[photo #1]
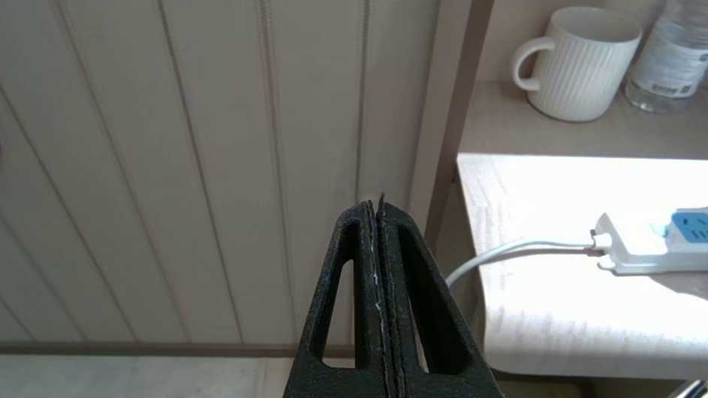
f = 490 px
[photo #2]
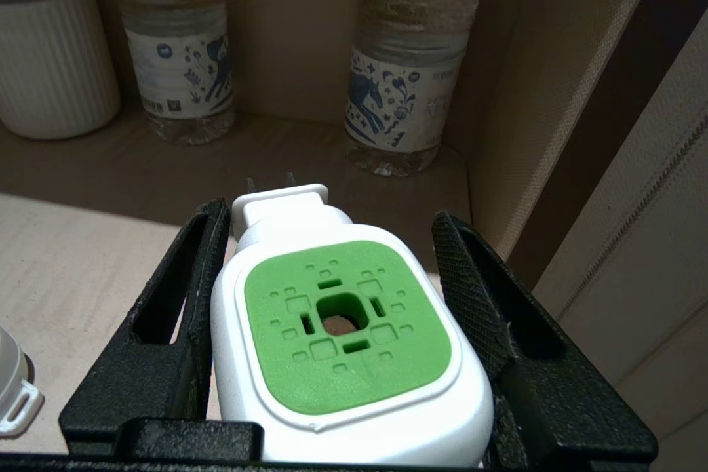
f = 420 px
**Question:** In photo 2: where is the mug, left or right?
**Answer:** left

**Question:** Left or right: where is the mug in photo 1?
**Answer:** right

